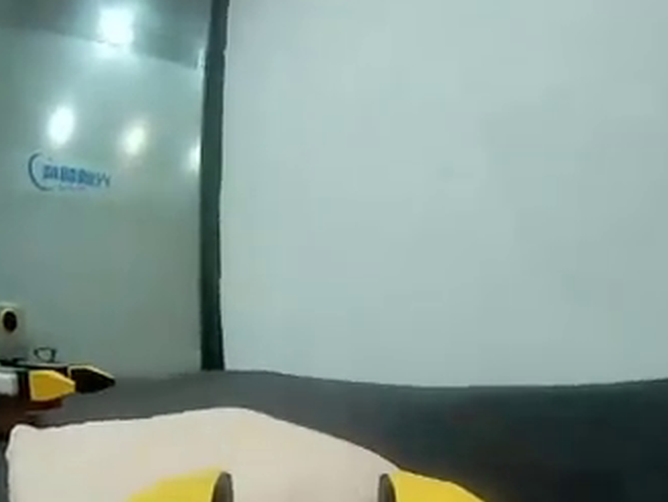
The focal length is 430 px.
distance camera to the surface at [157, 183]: 117 centimetres.
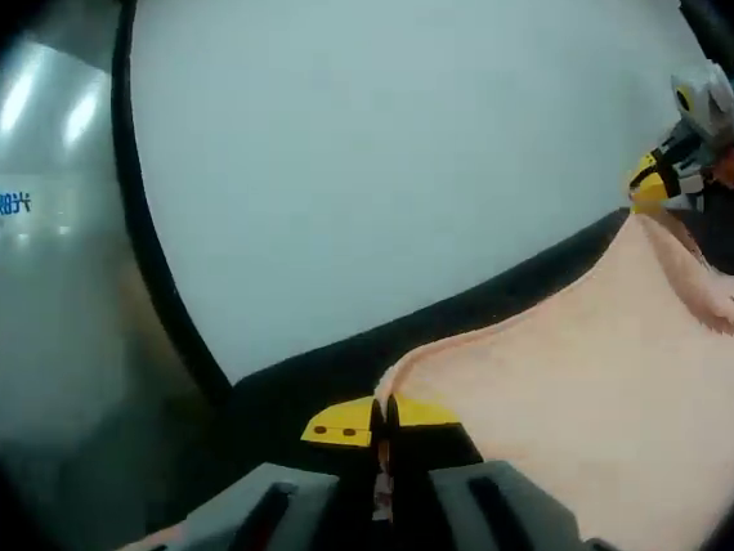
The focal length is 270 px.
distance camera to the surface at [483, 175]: 51 centimetres.
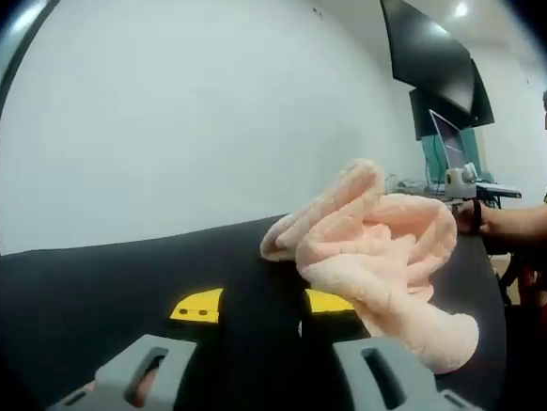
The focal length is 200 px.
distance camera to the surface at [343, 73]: 93 centimetres.
